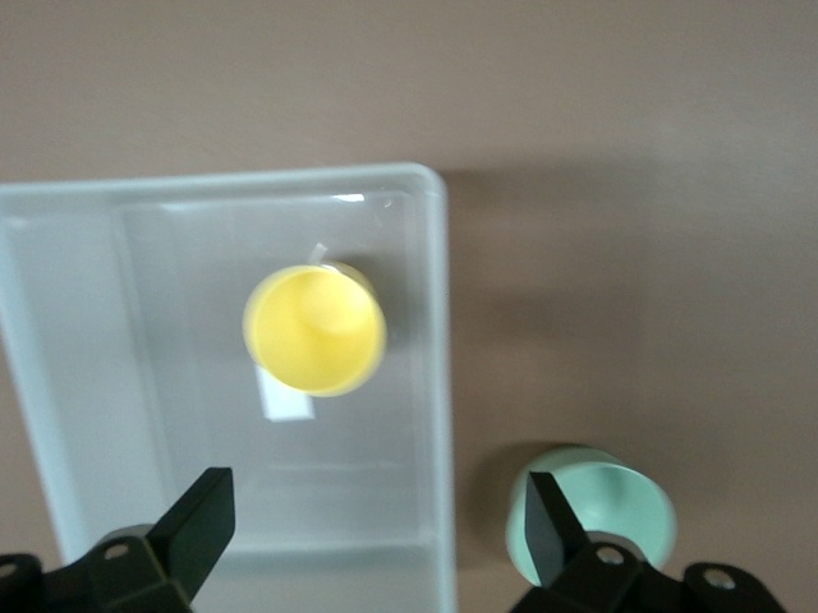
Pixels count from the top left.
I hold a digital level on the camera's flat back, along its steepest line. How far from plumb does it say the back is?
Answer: Approx. 76°
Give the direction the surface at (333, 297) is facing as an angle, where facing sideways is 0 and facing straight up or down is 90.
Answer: Approx. 90°
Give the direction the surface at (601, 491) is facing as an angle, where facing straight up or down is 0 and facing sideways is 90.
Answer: Approx. 3°
